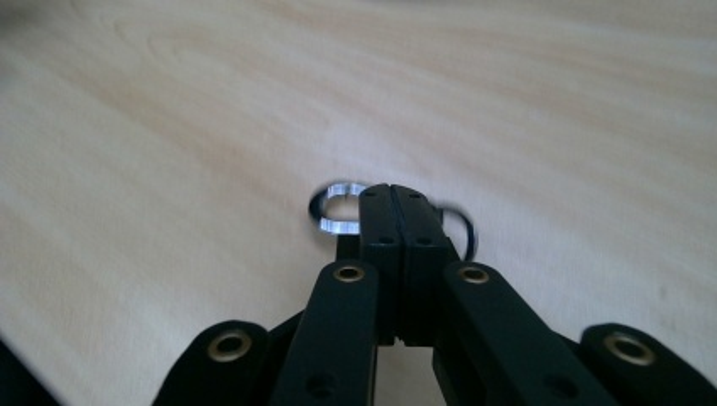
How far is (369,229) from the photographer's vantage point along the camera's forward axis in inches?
3.31

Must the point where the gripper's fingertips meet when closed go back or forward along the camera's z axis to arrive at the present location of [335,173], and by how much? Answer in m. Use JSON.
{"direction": "forward", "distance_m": 0.035}

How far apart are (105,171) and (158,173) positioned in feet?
0.082

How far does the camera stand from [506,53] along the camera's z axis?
17.0 centimetres

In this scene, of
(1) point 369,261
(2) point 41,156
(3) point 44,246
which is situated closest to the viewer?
(1) point 369,261

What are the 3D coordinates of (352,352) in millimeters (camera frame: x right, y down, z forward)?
(-1, 21, 52)

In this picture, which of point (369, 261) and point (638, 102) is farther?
point (638, 102)

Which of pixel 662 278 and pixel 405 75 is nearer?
pixel 662 278

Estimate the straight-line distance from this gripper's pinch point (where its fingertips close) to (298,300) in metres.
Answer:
0.041

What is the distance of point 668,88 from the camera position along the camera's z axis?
0.497 feet

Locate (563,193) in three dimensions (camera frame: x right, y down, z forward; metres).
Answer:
(0.075, -0.003, 0.134)

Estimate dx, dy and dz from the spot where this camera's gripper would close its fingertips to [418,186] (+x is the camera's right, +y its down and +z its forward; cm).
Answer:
(1.4, -1.3, 2.8)

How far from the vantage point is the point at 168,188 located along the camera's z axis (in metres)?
0.151

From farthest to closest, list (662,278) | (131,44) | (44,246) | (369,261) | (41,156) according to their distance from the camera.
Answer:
(131,44) → (41,156) → (44,246) → (662,278) → (369,261)

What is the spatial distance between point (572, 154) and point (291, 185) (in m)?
0.110

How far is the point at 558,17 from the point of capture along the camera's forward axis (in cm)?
17.8

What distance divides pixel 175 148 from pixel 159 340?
8.2 centimetres

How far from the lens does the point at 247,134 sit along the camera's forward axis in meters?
0.161

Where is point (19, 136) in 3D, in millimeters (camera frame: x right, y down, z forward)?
(-161, -32, 174)

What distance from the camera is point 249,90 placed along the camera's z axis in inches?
6.85

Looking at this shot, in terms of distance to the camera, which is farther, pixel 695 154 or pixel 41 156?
pixel 41 156

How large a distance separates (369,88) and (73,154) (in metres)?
0.137

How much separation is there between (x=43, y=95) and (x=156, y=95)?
63 millimetres

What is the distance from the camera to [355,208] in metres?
0.139

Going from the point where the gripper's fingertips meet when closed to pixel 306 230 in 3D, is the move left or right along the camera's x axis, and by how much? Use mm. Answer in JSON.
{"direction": "left", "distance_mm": 28}

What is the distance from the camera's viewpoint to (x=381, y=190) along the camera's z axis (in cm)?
11.3

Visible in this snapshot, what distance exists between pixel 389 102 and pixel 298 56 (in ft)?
0.182
